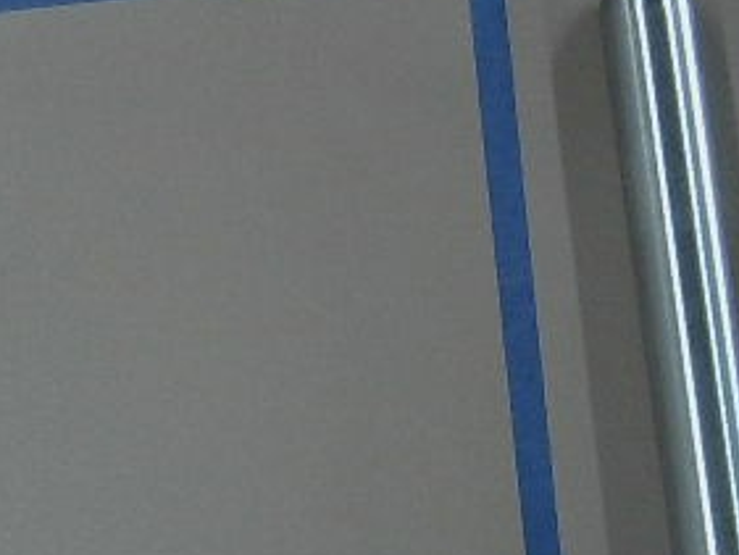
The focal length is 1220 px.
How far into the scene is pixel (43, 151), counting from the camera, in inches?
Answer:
13.2 in
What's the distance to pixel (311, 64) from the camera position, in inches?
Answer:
13.3 in
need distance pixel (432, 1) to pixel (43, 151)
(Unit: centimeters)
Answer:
11.5 cm
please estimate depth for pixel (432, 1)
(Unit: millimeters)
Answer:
338 mm
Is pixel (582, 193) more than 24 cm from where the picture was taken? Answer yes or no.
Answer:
yes
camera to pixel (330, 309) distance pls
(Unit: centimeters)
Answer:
33.9 cm
